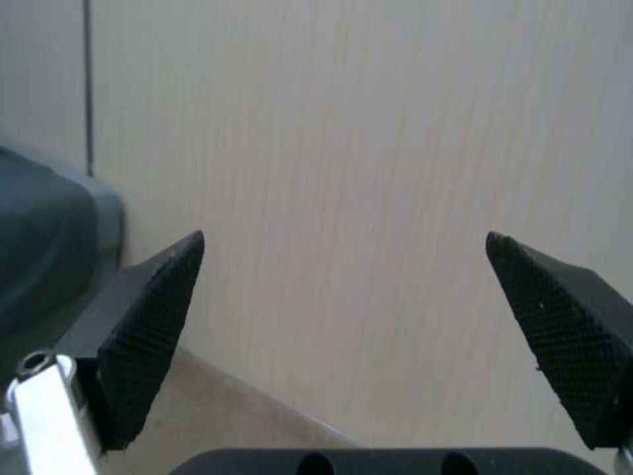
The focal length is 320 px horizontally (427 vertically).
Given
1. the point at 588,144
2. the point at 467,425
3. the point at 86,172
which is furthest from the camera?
the point at 86,172

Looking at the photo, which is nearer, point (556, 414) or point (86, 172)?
point (556, 414)

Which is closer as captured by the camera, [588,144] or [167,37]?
[588,144]

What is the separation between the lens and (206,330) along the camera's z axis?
79.4 cm

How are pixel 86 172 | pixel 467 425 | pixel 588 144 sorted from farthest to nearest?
pixel 86 172
pixel 467 425
pixel 588 144

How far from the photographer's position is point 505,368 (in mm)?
542

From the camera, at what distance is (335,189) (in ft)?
1.929

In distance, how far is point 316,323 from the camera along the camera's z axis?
0.668 meters

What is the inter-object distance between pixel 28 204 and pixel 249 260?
42.7 cm

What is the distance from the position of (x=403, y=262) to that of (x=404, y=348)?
0.128m

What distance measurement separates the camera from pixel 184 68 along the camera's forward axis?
2.143 feet

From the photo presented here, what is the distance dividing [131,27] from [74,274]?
0.428 meters

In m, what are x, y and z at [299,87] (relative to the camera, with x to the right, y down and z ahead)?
(-0.034, -0.202, 0.572)

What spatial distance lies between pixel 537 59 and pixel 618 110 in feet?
0.357

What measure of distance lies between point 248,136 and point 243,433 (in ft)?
1.527

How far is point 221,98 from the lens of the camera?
63.7 centimetres

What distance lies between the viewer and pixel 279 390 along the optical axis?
2.454ft

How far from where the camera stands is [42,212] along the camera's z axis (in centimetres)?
63.5

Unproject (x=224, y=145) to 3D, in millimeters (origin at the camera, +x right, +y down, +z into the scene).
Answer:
(-191, -144, 658)

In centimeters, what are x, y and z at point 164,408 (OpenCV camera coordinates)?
(-33.1, 27.3, 69.3)

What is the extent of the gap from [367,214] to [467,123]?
0.626 feet

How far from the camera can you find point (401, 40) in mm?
493

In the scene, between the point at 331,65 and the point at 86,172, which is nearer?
the point at 331,65
